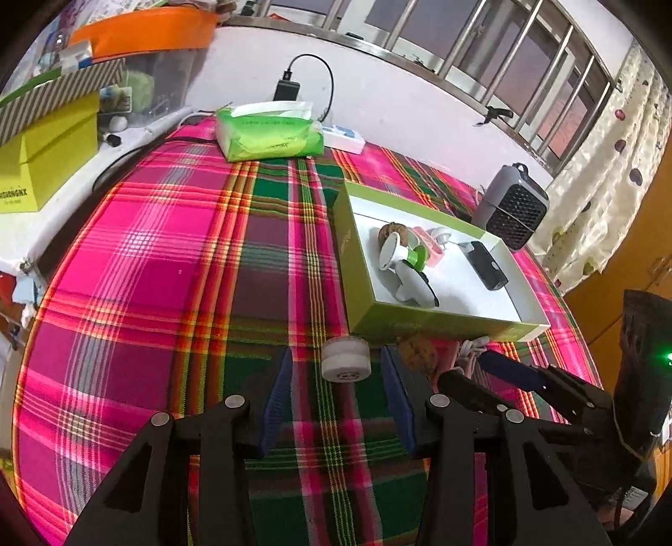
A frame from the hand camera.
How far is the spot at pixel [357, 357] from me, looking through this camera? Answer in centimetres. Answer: 12.9 centimetres
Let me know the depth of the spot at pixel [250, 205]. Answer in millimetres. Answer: 221 millimetres
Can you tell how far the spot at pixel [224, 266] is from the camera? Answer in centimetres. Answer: 16.9 centimetres
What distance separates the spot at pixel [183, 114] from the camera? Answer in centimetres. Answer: 35.9 centimetres
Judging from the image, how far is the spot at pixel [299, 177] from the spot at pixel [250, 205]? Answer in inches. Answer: 3.5 inches
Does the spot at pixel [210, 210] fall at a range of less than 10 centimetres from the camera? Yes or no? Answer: No
